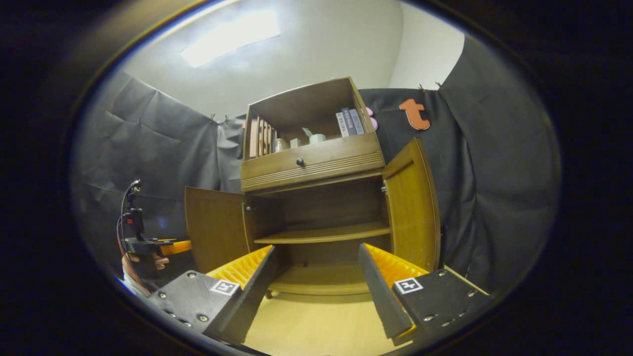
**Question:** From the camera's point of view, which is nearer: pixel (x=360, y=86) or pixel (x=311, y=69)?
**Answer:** Pixel (x=311, y=69).

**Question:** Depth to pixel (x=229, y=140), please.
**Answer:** Approximately 95cm.

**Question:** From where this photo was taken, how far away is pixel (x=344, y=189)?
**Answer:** Approximately 85cm.

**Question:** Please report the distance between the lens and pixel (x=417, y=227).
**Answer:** Approximately 28cm.

